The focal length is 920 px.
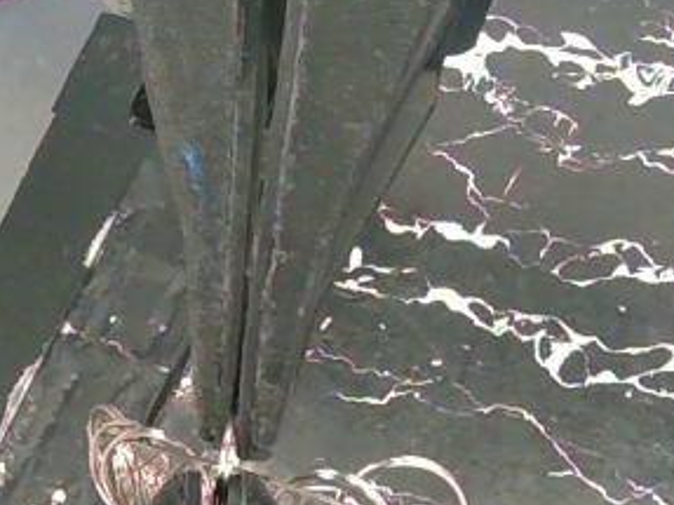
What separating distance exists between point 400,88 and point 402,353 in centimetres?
31.7

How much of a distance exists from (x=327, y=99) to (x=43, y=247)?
372 millimetres

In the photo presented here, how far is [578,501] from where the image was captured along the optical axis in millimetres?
402

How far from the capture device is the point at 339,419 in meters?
0.421

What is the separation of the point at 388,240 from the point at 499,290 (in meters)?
0.056

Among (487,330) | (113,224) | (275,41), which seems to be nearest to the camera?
(275,41)

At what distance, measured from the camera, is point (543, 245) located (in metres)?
0.446

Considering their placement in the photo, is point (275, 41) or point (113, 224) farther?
point (113, 224)

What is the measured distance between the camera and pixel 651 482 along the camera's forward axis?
40.3 centimetres

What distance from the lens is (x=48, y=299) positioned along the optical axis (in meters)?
0.450

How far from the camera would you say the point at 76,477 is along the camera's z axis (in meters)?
0.420

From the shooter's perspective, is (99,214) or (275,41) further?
(99,214)

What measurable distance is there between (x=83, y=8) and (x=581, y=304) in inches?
12.05

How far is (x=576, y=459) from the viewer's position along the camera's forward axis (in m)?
0.409

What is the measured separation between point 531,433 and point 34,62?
32.4 cm

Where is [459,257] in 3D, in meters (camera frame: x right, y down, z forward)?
(0.056, 0.003, 0.446)

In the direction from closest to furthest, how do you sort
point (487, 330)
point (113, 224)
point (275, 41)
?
point (275, 41)
point (487, 330)
point (113, 224)

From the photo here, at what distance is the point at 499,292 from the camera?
1.440ft

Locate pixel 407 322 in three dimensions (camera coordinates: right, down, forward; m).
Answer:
(0.032, 0.034, 0.436)

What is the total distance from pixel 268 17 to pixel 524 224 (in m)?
0.338

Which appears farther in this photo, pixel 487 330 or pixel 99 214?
pixel 99 214

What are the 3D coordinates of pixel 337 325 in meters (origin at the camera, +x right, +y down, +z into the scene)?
(-0.001, 0.035, 0.437)

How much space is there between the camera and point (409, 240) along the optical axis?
1.479ft
